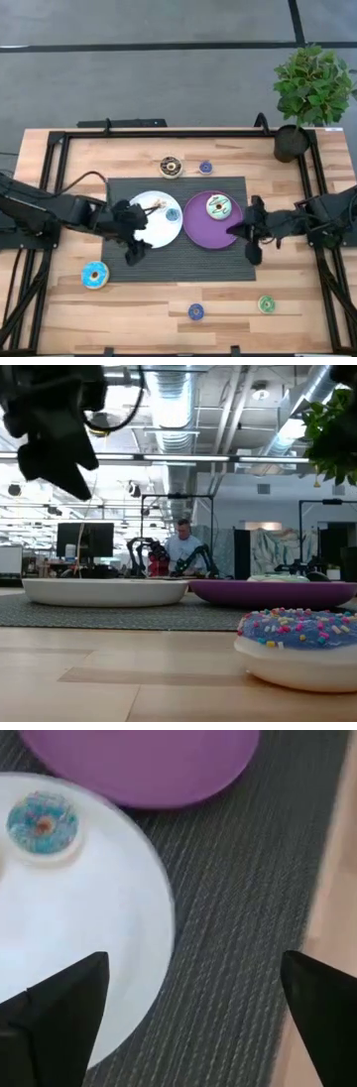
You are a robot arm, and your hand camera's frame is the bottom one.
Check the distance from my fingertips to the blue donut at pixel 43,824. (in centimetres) 15.9
